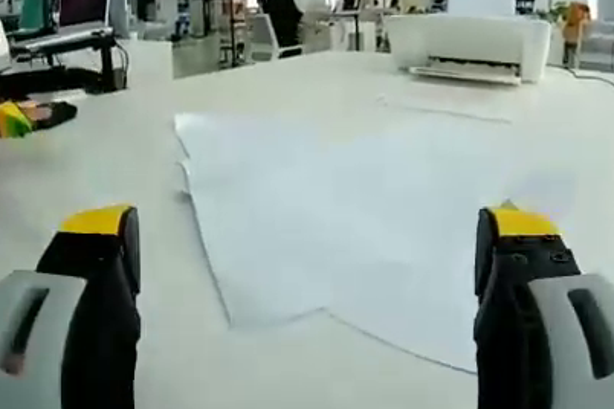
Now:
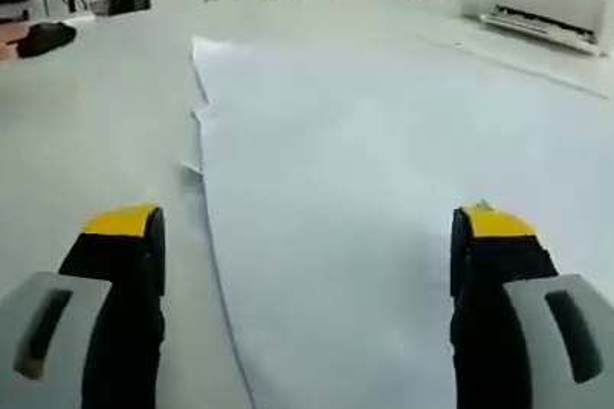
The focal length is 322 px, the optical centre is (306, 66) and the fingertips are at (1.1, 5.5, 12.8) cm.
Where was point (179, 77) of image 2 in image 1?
[165, 140]
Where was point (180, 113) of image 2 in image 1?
[173, 164]
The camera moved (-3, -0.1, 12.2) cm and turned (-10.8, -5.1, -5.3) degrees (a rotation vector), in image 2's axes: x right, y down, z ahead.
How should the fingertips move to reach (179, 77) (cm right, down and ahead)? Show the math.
Match in image 1: (165, 140)
Lens distortion: too large to triangulate
Estimated depth ≈ 27.6 cm
Right of the camera ≈ -11.5 cm
Down from the camera ≈ 0.9 cm
Offset = (right, down, depth) - fingertips = (-11.5, 0.9, 27.6) - (1.1, 5.5, 12.8) = (-12.6, -4.6, 14.8) cm
Is that point where the fingertips would close? no
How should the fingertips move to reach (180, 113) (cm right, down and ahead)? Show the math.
Match in image 1: (173, 164)
Lens distortion: too large to triangulate
Estimated depth ≈ 21.5 cm
Right of the camera ≈ -8.9 cm
Down from the camera ≈ 3.3 cm
Offset = (right, down, depth) - fingertips = (-8.9, 3.3, 21.5) - (1.1, 5.5, 12.8) = (-10.0, -2.2, 8.7) cm
Is that point where the fingertips would close? no
